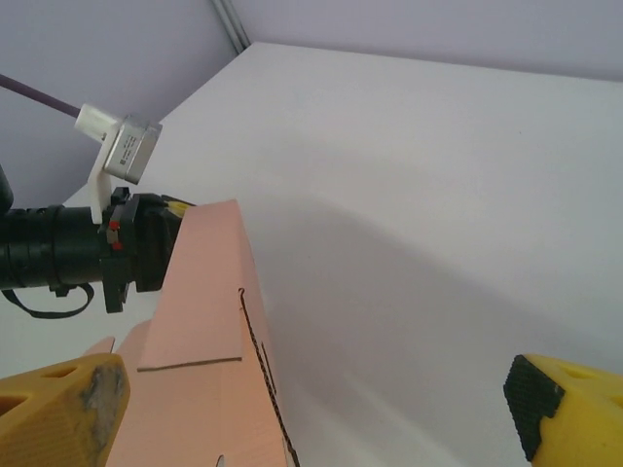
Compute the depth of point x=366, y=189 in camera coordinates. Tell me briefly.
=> Looking through the camera, point x=366, y=189 is about 0.441 metres away.
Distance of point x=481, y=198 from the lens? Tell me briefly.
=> From the lens, point x=481, y=198 is about 0.382 metres away.
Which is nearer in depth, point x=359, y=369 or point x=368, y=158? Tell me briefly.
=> For point x=359, y=369 versus point x=368, y=158, closer to the camera is point x=359, y=369.
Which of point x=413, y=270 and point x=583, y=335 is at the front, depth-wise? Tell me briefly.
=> For point x=413, y=270 versus point x=583, y=335, closer to the camera is point x=583, y=335.
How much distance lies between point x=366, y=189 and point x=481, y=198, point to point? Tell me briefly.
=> A string stretched from point x=366, y=189 to point x=481, y=198 would measure 0.124 metres.
